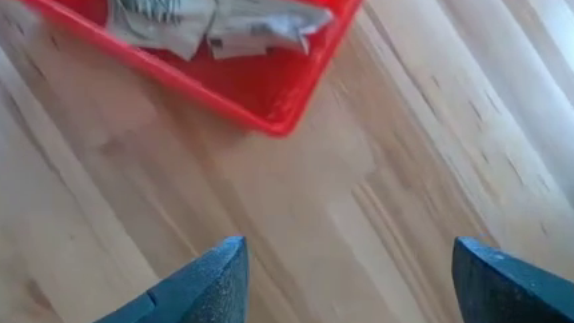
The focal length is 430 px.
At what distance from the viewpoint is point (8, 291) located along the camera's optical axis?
0.20m

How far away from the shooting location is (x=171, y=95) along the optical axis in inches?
8.92

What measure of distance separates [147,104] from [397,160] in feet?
0.45

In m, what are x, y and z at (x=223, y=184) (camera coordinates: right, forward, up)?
(-0.032, 0.223, -0.012)

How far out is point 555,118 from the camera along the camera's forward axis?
0.877 feet

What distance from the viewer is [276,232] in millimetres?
223

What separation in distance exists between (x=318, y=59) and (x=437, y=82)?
4.20 inches

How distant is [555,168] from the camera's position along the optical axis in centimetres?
26.1

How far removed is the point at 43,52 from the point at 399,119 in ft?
0.62

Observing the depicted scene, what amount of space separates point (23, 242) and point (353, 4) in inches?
7.18

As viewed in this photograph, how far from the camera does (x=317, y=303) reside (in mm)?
220

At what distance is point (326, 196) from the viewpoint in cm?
23.1

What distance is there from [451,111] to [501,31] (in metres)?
0.07

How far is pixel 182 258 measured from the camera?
0.21 meters

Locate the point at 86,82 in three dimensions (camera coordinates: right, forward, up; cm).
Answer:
(-9.9, 22.0, 3.9)

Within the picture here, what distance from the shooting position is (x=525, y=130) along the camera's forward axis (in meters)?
0.26

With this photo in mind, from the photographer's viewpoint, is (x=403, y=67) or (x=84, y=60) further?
(x=403, y=67)

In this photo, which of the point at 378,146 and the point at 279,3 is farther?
the point at 378,146

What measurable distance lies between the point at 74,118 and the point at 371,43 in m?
0.16

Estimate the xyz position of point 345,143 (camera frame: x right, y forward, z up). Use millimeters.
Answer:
(33, 239, 10)
